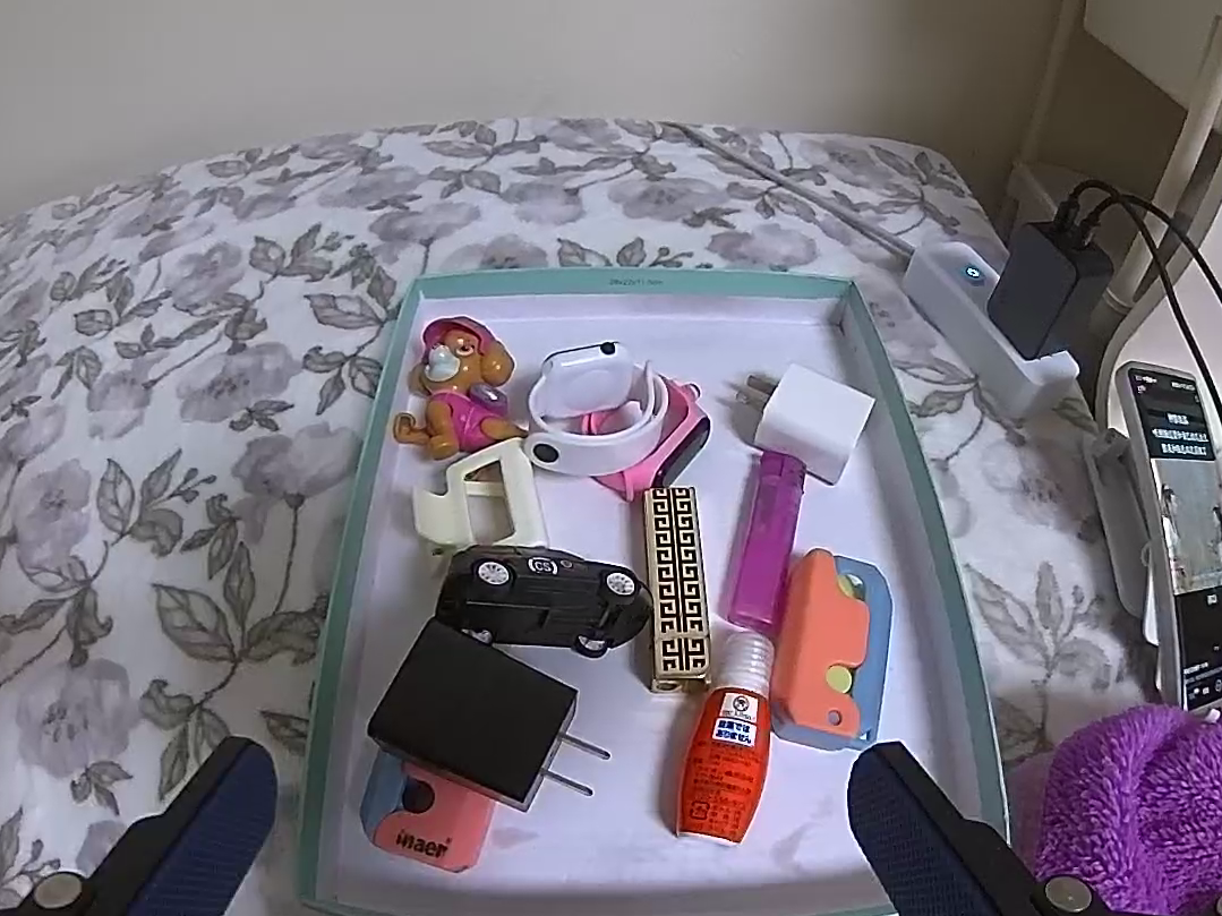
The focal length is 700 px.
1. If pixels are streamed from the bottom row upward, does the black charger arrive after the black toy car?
yes
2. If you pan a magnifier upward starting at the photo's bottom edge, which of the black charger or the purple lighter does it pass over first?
the purple lighter
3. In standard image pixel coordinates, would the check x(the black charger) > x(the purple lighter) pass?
yes
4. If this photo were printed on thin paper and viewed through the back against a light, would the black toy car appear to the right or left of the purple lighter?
right
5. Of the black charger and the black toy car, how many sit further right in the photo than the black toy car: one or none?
one
